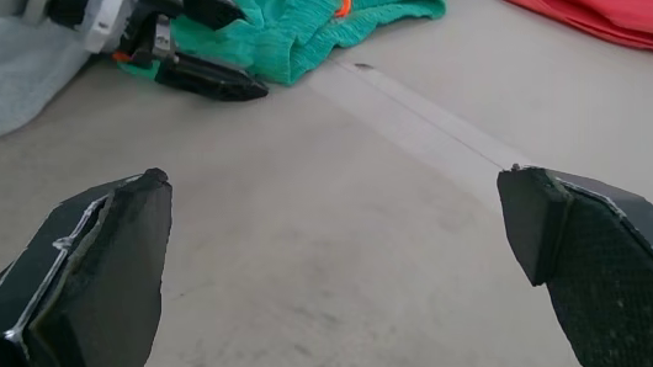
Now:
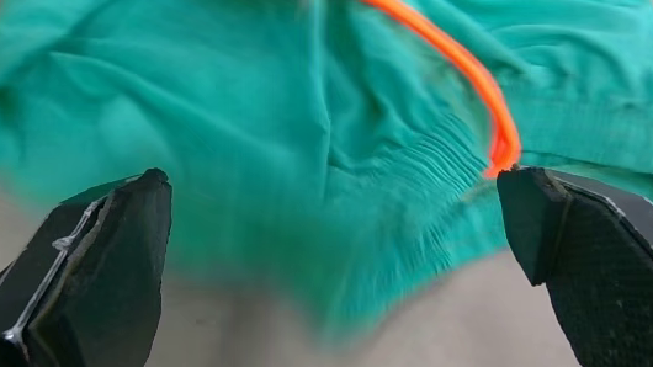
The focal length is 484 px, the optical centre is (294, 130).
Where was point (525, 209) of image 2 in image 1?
on the gripper
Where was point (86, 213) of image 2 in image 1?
on the gripper
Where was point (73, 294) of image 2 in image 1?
on the gripper
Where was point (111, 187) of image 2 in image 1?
on the gripper
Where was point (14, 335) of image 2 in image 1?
on the gripper
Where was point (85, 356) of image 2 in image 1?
on the gripper
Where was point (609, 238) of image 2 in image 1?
on the gripper
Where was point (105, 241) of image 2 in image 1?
on the gripper
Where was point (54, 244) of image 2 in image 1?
on the gripper
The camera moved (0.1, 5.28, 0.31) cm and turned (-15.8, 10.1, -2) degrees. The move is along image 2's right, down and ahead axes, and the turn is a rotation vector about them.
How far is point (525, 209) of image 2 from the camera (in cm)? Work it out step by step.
In image 1: it moves with the camera, so can't triangulate
Depth ~ 9.0 cm
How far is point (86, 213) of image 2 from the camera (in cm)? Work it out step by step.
In image 1: it moves with the camera, so can't triangulate
Depth ~ 7.2 cm
